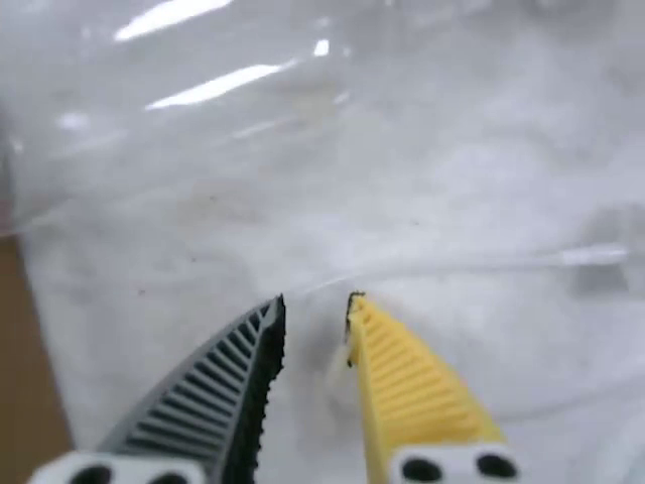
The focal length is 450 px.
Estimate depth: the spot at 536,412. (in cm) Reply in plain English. The camera sees the spot at 536,412 at a depth of 15.4 cm.
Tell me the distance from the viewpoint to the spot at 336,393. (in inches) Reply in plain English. The estimated depth of the spot at 336,393 from the camera is 6.4 in.
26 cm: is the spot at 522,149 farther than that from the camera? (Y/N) N
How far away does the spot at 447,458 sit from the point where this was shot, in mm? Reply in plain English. Seen from the camera, the spot at 447,458 lies at a depth of 84 mm.
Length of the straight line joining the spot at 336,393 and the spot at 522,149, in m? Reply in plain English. Going straight from the spot at 336,393 to the spot at 522,149 covers 0.102 m.
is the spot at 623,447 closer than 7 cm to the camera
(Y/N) N
